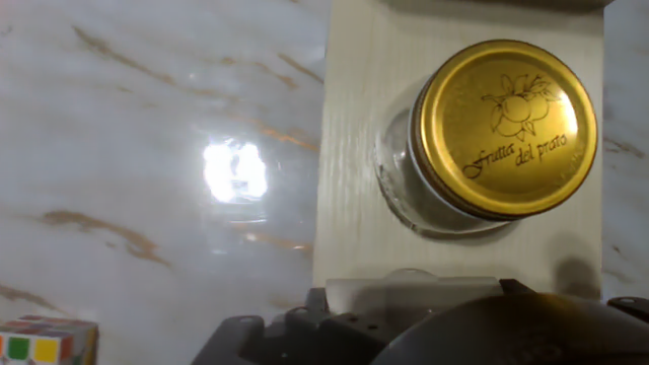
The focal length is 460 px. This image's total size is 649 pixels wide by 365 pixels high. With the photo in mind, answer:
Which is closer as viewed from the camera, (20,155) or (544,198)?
(544,198)

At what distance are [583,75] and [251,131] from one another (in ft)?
0.82

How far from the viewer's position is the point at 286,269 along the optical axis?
0.39 meters

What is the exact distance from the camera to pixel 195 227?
38.4 cm

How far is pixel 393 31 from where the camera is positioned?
0.892 ft

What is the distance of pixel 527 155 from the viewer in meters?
0.18

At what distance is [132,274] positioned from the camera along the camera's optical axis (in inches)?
14.83

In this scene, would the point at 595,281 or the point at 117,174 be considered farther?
the point at 117,174

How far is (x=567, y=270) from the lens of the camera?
266 millimetres

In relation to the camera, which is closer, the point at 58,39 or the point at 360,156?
the point at 360,156

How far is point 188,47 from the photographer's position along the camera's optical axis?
39.6cm

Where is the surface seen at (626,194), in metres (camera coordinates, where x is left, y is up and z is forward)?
(-0.265, -0.009, 0.413)

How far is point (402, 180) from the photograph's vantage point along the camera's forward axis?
0.21 m

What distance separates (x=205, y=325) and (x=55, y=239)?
14.1 centimetres

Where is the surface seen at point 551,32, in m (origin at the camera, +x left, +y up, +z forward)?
(-0.133, 0.092, 0.279)

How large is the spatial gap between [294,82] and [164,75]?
110mm

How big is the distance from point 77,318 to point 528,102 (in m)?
0.37
